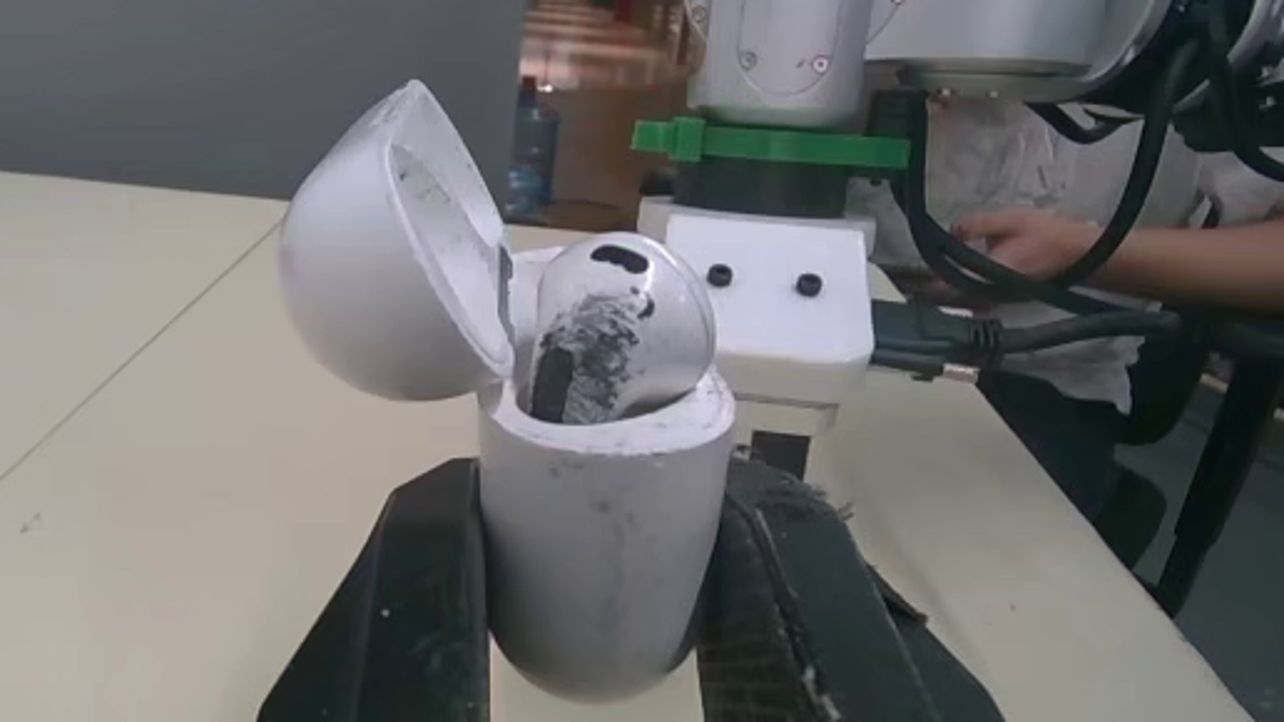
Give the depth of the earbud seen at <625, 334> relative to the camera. approximately 7.5 cm
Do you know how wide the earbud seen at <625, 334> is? approximately 1.4 cm
